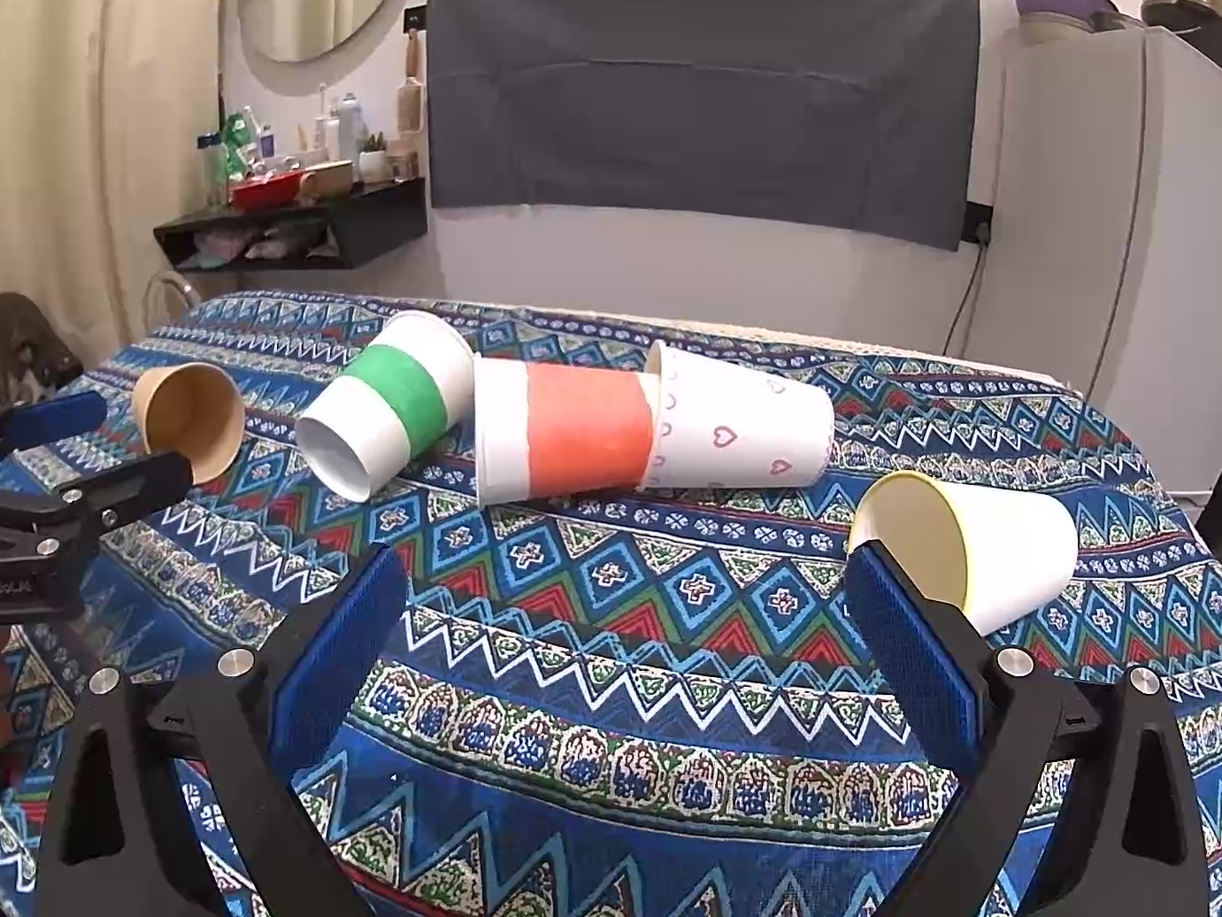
<question>How far does the heart-printed cup seen at (731,426) sit from the patterned cloth seen at (627,726) in cm?</question>
<answer>roughly 13.5 centimetres</answer>
<question>is the heart-printed cup seen at (731,426) thinner than 4.4 centimetres across</question>
<answer>No</answer>
<question>camera to the heart-printed cup seen at (731,426) distance pls
Answer in cm.</question>
<answer>Roughly 24.0 centimetres.</answer>
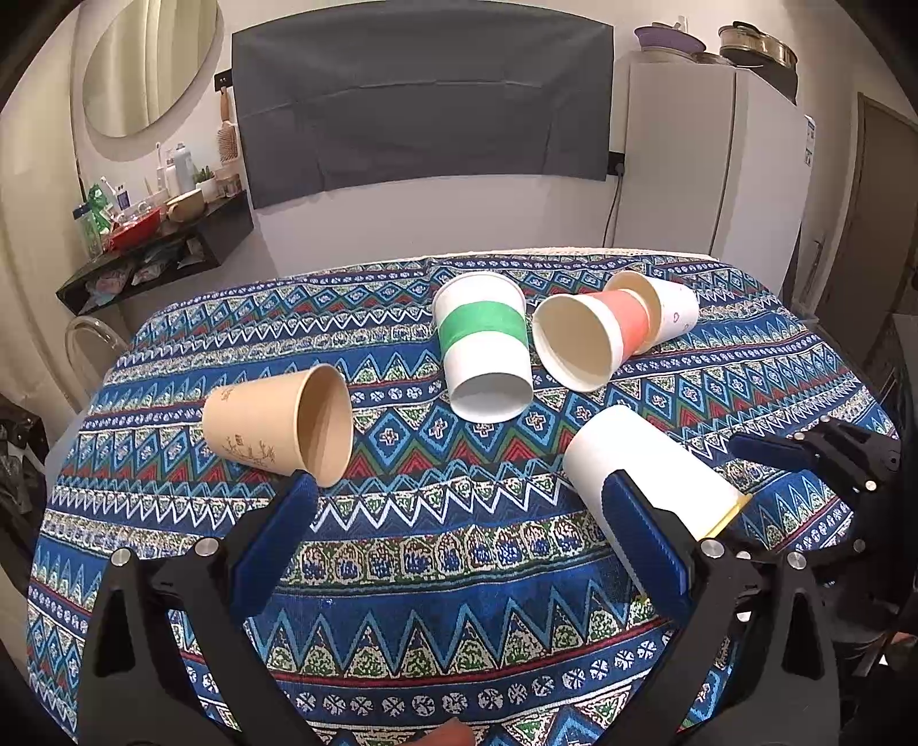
<question>How far does the brown cup seen at (285,423) sit from the white cup seen at (479,309) in cm?</question>
<answer>roughly 14.0 centimetres</answer>
<question>is the white cup seen at (479,309) thinner than 4 centimetres across</question>
<answer>No</answer>
<question>camera to the fridge distance pls
Answer in cm.</question>
<answer>Roughly 58.5 centimetres.</answer>
